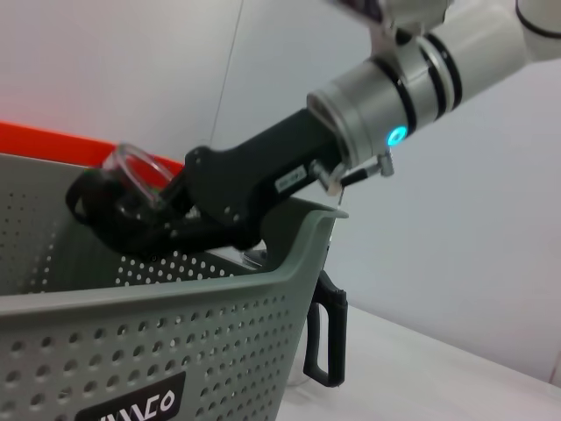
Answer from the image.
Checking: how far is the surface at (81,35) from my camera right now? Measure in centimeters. About 44.4 cm
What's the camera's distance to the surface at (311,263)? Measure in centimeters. About 32.7 cm
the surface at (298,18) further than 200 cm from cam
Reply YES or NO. NO
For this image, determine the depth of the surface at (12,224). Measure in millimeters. About 420 mm
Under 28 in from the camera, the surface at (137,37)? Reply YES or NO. YES
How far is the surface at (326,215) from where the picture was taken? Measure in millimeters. About 311 mm
